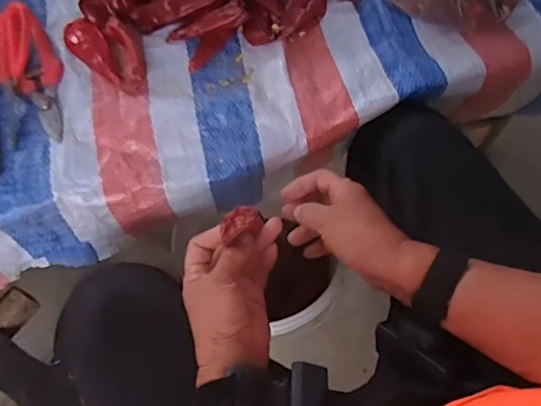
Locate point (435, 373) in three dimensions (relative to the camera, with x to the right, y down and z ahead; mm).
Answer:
(127, 128, 411)

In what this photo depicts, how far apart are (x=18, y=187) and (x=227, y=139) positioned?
0.201m

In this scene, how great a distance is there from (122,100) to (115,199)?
0.101m

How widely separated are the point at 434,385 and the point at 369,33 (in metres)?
0.368

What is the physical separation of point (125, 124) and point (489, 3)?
16.05 inches

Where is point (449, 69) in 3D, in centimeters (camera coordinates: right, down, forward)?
(19.0, -14.1, 53.8)

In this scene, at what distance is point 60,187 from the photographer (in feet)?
1.747

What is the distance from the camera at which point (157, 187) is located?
1.783ft

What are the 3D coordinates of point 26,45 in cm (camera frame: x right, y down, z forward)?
(-23.8, -15.8, 54.4)

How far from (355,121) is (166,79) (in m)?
0.203

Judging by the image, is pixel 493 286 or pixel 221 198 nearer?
pixel 493 286

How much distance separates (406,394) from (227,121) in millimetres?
301

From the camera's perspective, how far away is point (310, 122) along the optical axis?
533mm

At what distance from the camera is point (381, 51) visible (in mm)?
567

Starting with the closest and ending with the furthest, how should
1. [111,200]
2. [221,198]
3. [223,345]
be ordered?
[223,345] < [111,200] < [221,198]

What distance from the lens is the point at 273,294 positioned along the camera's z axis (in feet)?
2.426

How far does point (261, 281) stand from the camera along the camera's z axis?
50.8 centimetres

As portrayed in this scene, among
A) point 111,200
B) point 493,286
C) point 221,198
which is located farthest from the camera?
point 221,198

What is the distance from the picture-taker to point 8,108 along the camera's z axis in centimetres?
55.7

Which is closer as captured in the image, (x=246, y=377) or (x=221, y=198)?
(x=246, y=377)

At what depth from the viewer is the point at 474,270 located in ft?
1.317

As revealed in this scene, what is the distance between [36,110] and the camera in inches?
21.92

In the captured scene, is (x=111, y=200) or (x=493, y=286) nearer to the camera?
(x=493, y=286)
